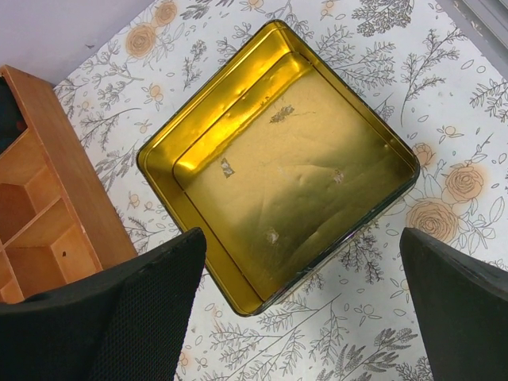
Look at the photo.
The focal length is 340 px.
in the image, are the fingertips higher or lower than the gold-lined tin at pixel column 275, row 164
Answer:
lower
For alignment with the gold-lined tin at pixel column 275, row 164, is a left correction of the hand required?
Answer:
yes
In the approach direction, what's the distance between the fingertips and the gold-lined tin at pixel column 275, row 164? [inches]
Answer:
5.4
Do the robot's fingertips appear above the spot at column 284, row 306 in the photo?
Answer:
yes
